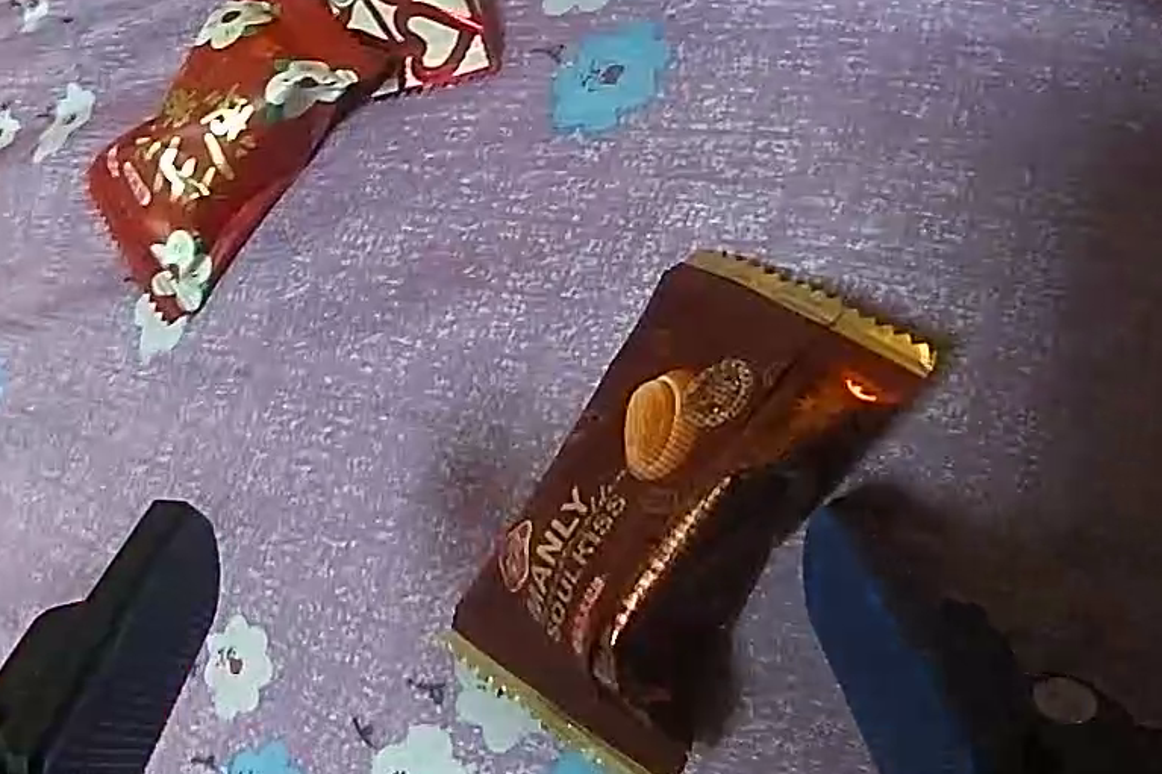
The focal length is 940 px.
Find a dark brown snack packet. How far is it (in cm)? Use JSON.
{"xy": [752, 387], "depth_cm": 12.0}
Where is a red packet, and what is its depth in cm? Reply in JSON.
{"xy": [271, 71], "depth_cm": 18.7}
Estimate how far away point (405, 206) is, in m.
0.181
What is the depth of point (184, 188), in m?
0.193
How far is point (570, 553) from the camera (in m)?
0.123
